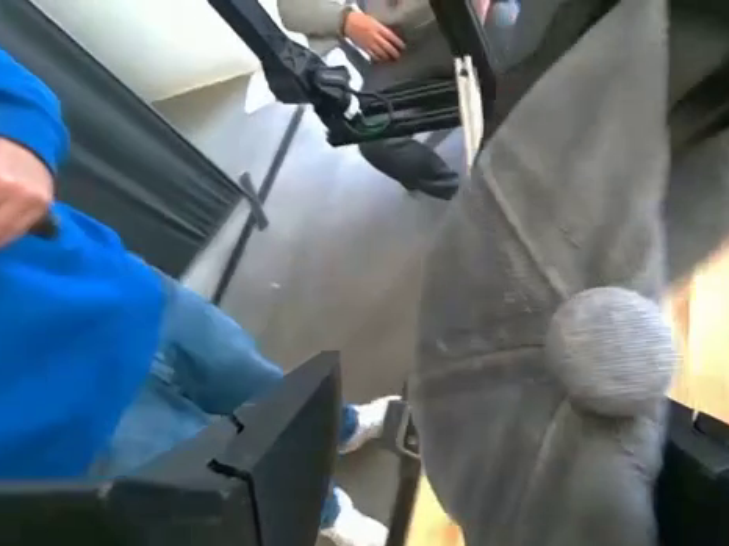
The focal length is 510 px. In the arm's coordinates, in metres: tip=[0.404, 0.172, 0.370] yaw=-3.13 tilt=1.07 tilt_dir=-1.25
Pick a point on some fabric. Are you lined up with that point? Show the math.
Fabric: at (588, 219)
Where the gripper would land, going straight down: below the image
Offset right in the image ≈ 0.036 m
Offset up in the image ≈ 0.006 m
Image right, in the arm's axes = (cos(yaw), sin(yaw)) = (cos(-3.13), sin(-3.13)) = (-1.000, -0.012)
Image up, in the arm's axes = (-sin(yaw), cos(yaw)) = (0.012, -1.000)
Move = offset right × image right + offset up × image up = 0.036 × (-1.000, -0.012) + 0.006 × (0.012, -1.000) = (-0.036, -0.006) m
New position = tip + move = (0.404, 0.172) + (-0.036, -0.006) = (0.368, 0.166) m
Distance to move = √((-0.036)² + (-0.006)²) = 0.036 m
Lined up (within 0.02 m)? 0.036 ≥ 0.02, so no
